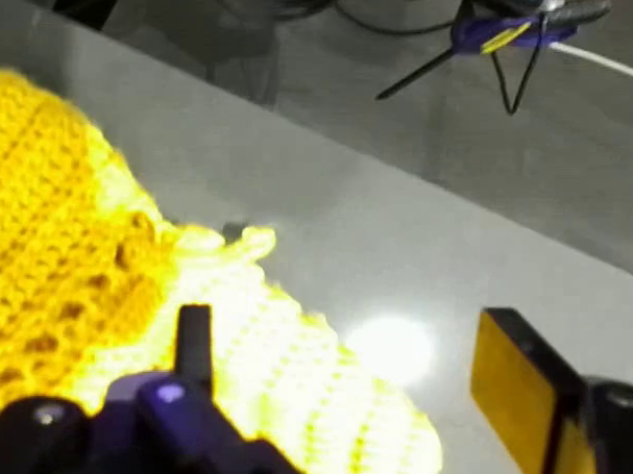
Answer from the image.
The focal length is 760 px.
The spot at [519, 80] sits 180 cm from the camera.
The spot at [403, 22] sits 167 cm from the camera.
The spot at [262, 341] sits 34 cm from the camera.
The spot at [546, 455] sits 14 cm from the camera.
The spot at [146, 27] sits 137 cm from the camera.
The spot at [83, 225] sits 30 cm from the camera.
